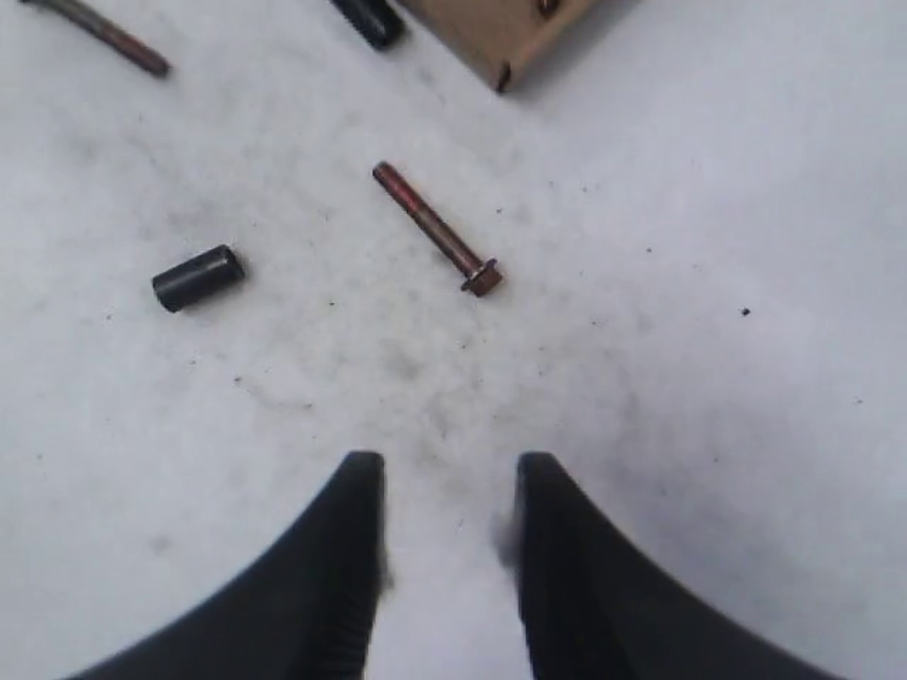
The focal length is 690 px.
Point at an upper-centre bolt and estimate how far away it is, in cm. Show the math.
Position in the image: (437, 228)
Endpoints: (376, 180), (494, 288)
Size in the image = √((494 - 376)² + (288 - 180)²) = 160 px
Physical size ≈ 7.0 cm
Depth = focal length · physical size / size in the image = 690 · 7.0 / 160 = 30.2 cm
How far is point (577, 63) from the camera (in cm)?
30.5
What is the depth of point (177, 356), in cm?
30.7
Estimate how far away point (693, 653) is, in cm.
6.4
